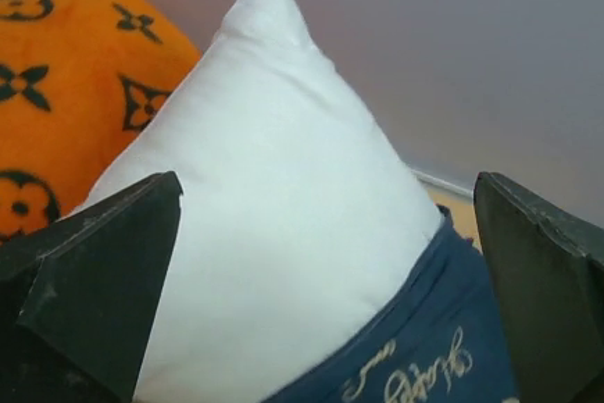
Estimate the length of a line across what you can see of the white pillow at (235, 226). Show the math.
Physical size ≈ 19.9 cm
Edge pixels: (160, 114), (323, 357)
Size in the image = √((323 - 160)² + (357 - 114)²) = 293 px
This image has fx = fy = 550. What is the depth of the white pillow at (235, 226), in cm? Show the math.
Distance from the camera = focal length × physical size / size in the image = 550 × 19.9 / 293 = 37.4 cm
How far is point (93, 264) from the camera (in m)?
0.101
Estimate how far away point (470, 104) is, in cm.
74.3
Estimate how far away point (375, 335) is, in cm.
38.5
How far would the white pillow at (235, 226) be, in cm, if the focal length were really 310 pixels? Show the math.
Distance from the camera = focal length × physical size / size in the image = 310 × 19.9 / 293 = 21.1 cm
